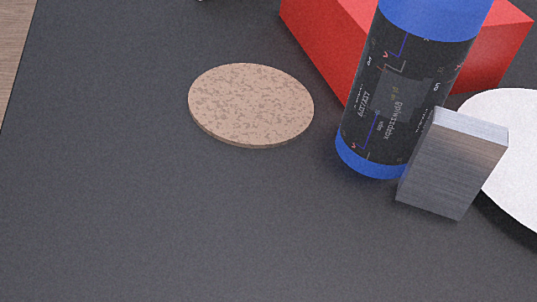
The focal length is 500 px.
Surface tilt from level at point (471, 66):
90 deg
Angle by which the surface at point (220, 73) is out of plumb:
90 deg
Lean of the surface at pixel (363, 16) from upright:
90 deg
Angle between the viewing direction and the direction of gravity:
45 deg
